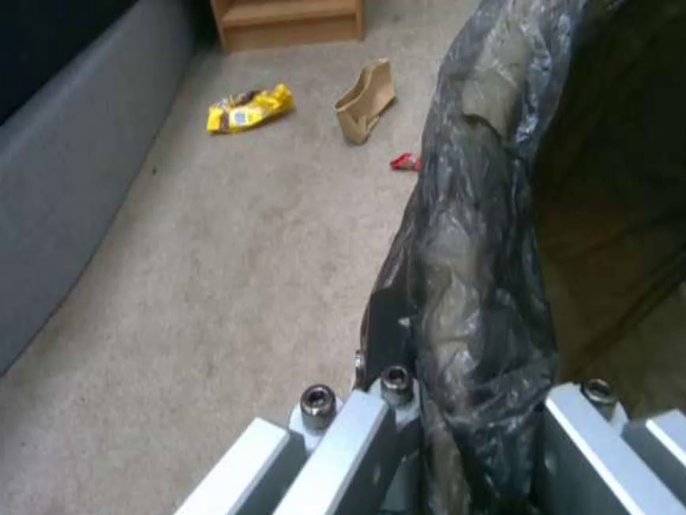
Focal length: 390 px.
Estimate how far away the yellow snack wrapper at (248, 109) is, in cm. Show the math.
Physical size ~ 18.9 cm
Edge pixels: (208, 119), (294, 99)
Size in the image = sqrt((294 - 208)**2 + (119 - 99)**2) = 88 px
Distance from the camera = focal length * physical size / size in the image = 390 * 18.9 / 88 = 83.8 cm
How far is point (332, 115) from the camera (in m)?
0.843
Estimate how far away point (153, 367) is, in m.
0.526
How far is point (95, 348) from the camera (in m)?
0.552
